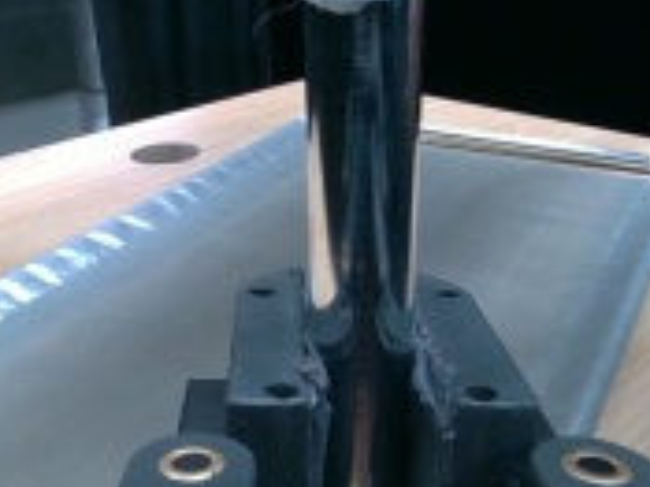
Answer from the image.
**Question:** Range to point x=455, y=105 (centimetres)? Roughly is fine. Digits only.
**Answer:** 69

**Question:** I'd like the distance from the camera to point x=507, y=455. (in centimetres) Roughly is fine. Digits only.
**Answer:** 8

**Question:** does the shiny upright post @ x=365, y=128 sit further than 11 centimeters away from the lens
Return a boolean.
**Answer:** false

**Question:** Give me the difference in range between point x=65, y=332 and point x=269, y=481, the first being farther. (in centimetres) Roughly is fine. Digits only.
**Answer:** 27

**Question:** Can you tell me which is farther away, point x=633, y=381 or point x=213, y=61?
**Answer:** point x=213, y=61

